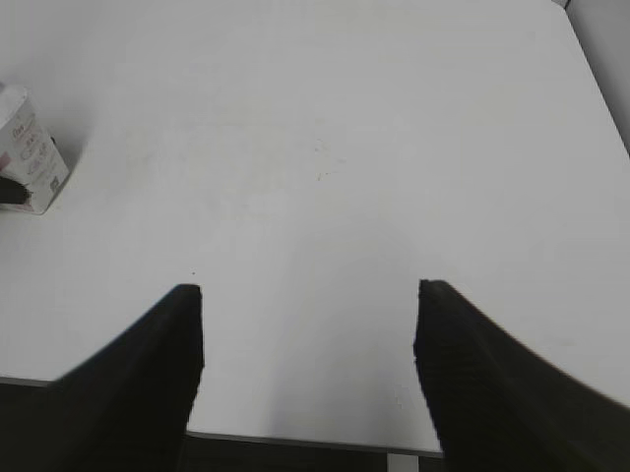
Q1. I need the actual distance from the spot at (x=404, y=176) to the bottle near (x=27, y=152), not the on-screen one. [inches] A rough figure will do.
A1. 13

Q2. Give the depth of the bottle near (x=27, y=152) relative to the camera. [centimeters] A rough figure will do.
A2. 37

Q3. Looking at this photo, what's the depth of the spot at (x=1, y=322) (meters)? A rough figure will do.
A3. 0.36

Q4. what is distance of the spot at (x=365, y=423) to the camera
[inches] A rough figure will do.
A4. 13

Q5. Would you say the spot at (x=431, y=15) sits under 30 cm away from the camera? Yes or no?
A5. No

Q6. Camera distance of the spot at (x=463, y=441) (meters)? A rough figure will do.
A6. 0.09

